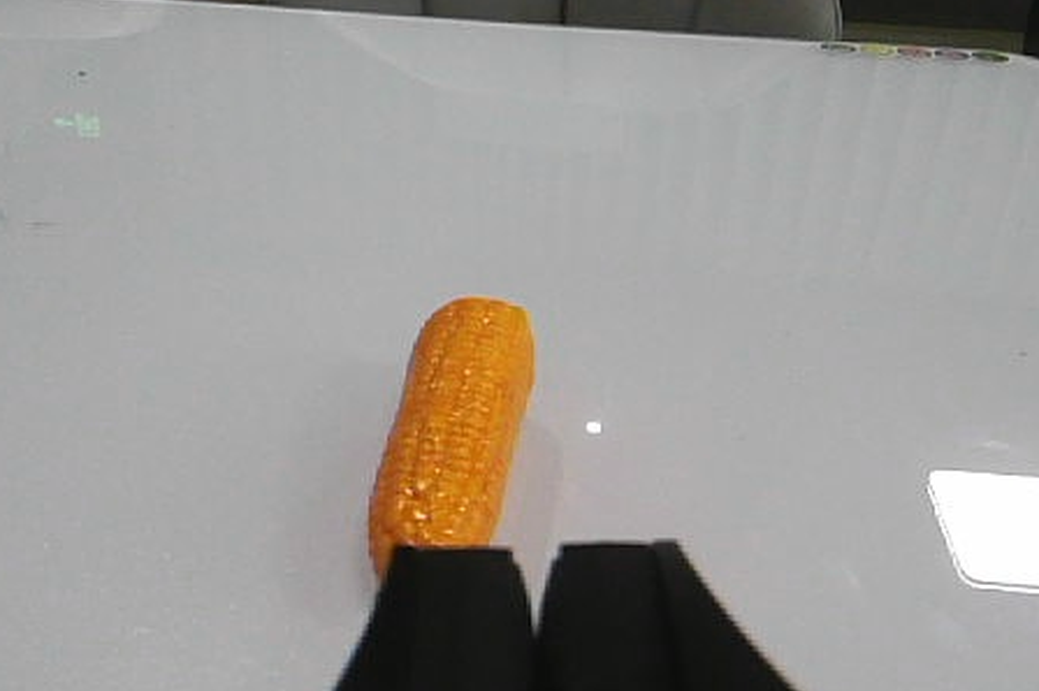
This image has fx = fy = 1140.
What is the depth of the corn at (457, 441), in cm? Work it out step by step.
True span ~ 3.9 cm
Edge pixels: (393, 426), (512, 455)
Span in pixels = sqrt((512 - 393)**2 + (455 - 426)**2) = 122 px
Distance from the camera = focal length * true span / span in pixels = 1140 * 3.9 / 122 = 36.4 cm
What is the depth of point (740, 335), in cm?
49.0
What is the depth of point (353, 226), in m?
0.560
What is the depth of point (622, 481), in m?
0.399
